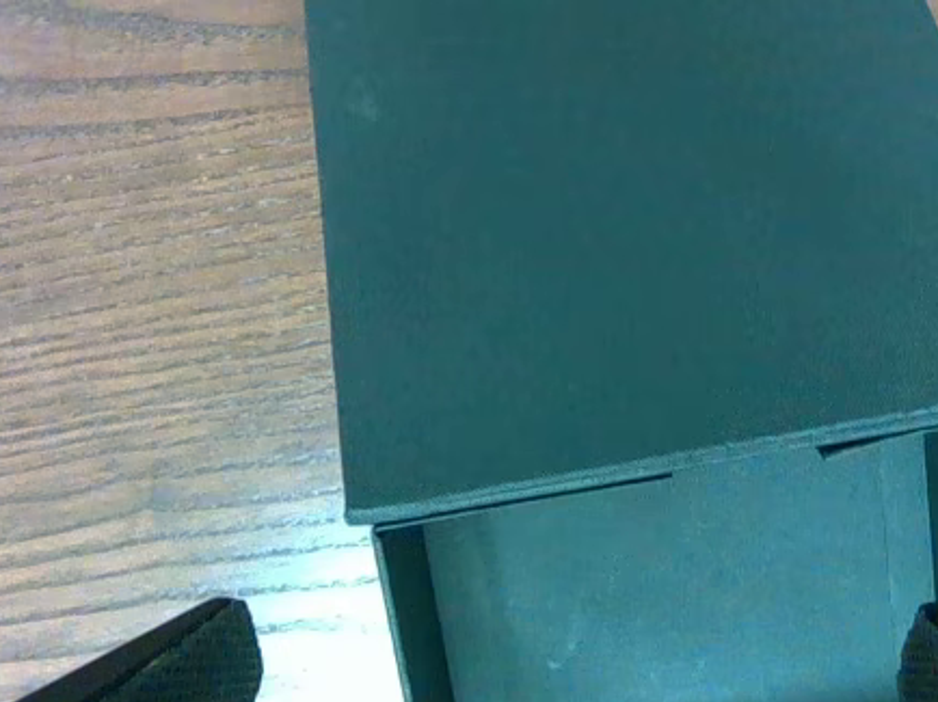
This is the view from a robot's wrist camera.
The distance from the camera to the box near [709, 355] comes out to 18.3 cm.
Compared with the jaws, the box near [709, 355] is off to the right.
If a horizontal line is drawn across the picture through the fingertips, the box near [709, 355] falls above it.
